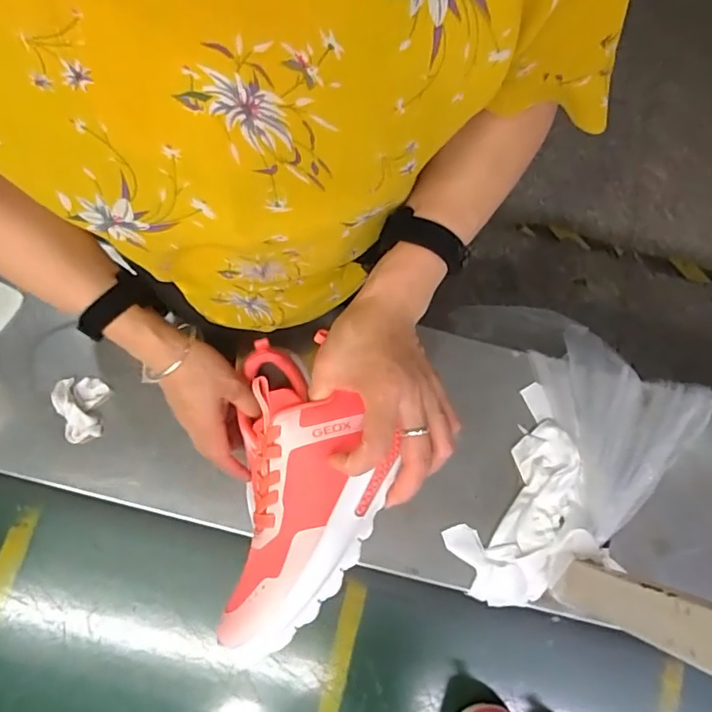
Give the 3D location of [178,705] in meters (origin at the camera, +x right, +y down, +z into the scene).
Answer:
(-0.177, 0.344, 0.549)

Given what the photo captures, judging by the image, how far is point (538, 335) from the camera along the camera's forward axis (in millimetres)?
747

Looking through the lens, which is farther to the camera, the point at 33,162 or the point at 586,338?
the point at 586,338

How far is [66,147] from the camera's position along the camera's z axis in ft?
0.794

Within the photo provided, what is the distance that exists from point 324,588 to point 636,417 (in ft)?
1.421

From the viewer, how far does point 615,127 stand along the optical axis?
1473mm

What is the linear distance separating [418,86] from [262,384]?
0.236m

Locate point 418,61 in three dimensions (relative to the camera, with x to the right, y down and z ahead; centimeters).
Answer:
(2.8, -13.2, 23.3)

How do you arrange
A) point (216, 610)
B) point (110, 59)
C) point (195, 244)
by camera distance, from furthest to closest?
point (216, 610)
point (195, 244)
point (110, 59)

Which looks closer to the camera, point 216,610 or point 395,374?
point 395,374

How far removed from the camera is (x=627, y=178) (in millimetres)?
1477

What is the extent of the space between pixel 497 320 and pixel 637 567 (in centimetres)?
35.1

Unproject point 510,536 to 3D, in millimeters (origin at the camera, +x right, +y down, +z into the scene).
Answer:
(161, 187, 580)

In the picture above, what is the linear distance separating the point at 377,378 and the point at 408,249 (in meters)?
0.101

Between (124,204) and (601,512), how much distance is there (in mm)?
541

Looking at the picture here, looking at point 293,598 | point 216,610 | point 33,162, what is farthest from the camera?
point 216,610

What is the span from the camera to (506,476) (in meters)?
0.599

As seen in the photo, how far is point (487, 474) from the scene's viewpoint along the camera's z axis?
0.601 meters

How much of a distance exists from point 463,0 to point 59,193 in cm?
21.2

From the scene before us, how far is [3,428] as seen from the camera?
574 mm

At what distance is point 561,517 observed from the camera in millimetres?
586

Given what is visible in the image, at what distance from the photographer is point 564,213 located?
1456mm

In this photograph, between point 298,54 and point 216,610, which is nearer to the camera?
point 298,54
